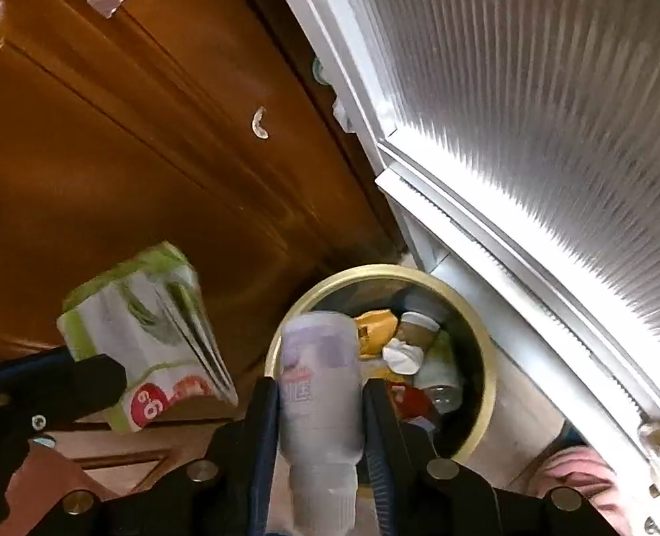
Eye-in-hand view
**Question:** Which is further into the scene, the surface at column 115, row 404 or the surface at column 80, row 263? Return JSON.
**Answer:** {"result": "surface at column 80, row 263"}

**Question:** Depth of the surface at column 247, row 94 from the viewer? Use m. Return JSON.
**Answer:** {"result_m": 0.22}

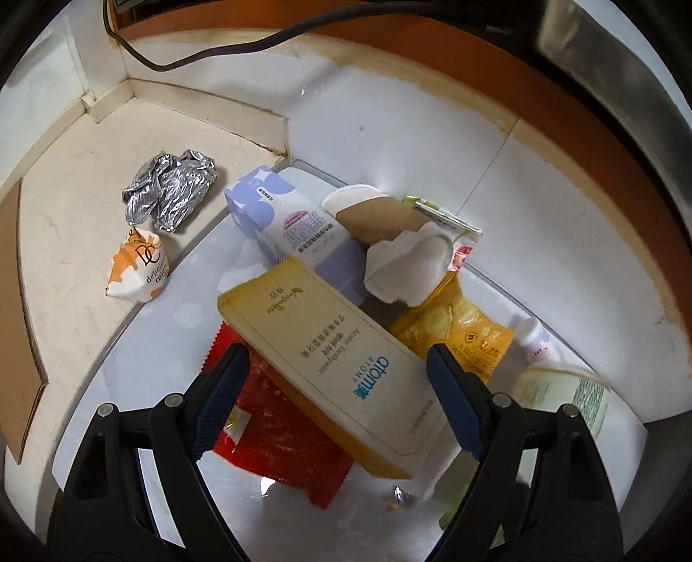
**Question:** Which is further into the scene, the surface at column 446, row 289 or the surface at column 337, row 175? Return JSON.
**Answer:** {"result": "surface at column 337, row 175"}

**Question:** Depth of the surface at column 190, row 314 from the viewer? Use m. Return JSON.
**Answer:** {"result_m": 0.16}

